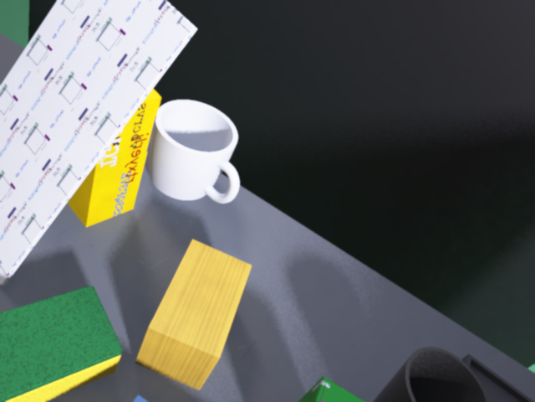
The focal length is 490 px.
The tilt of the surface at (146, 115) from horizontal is 90 degrees.
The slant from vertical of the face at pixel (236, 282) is 90 degrees.
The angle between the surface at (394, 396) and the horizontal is 83 degrees.
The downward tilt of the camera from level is 41 degrees.
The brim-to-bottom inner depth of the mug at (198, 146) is 70 mm.
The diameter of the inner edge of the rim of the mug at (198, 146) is 76 mm.
